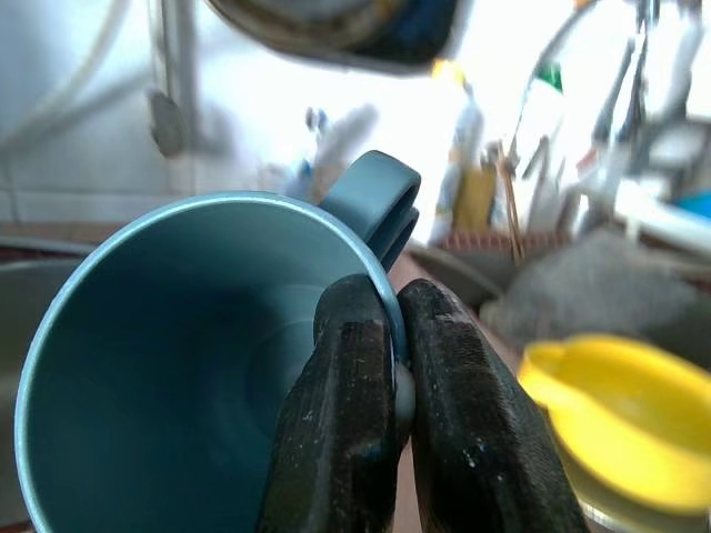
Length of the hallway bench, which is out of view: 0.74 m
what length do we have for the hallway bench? The hallway bench is given as 0.74 m long.
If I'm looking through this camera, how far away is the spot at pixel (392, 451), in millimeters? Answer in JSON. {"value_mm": 57}
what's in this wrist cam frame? A dark two-fingered gripper is pinching the rim of a blue-grey mug next to its handle, with a yellow container and a blurry, cluttered kitchen-like area behind it.
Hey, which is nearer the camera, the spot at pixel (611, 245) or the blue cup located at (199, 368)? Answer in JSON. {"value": "blue cup located at (199, 368)"}
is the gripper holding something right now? Yes, by the rim.
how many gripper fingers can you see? Two gripper fingers are visible.
